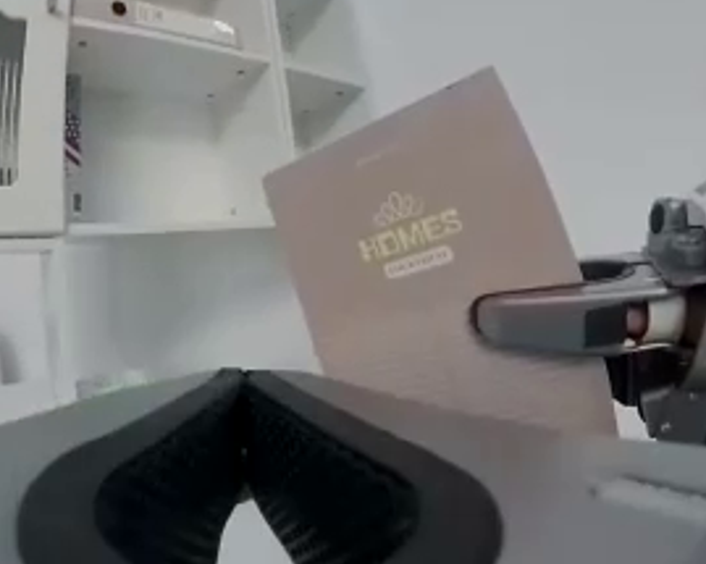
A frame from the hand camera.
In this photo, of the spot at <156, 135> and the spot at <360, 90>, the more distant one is the spot at <360, 90>.
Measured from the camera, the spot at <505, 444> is 8.6 cm away.
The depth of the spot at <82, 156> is 61.3 cm.
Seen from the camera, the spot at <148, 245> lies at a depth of 109.6 cm.
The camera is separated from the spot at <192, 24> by 53.6 cm.
